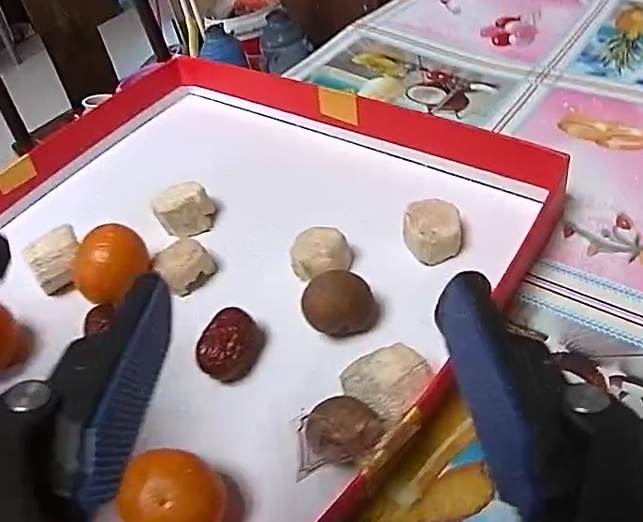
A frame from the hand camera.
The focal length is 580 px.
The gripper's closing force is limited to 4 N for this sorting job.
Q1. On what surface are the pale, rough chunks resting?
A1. On the white tray floor

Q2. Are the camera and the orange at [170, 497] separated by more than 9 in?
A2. no

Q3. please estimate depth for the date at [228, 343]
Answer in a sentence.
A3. The distance between the lens and the date at [228, 343] is 7.7 in.

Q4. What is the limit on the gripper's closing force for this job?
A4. The closing force is limited to 4 N.

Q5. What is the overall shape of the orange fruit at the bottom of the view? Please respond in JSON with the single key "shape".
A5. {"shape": "round"}

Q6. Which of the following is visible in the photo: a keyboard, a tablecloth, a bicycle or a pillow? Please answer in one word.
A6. Tablecloth

